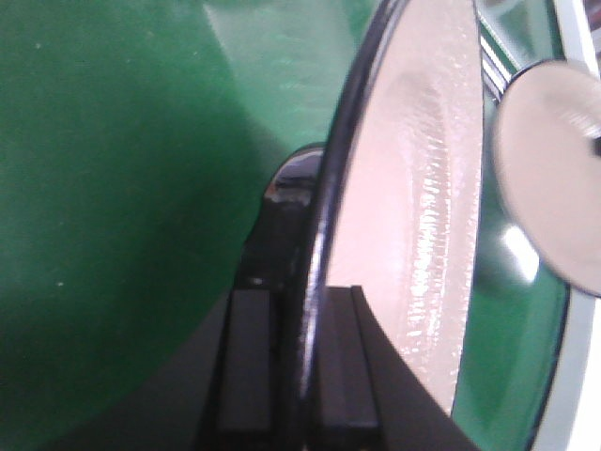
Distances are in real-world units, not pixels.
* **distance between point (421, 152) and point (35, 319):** 19.0 centimetres
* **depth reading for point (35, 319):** 20.7 centimetres
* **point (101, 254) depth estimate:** 23.2 centimetres
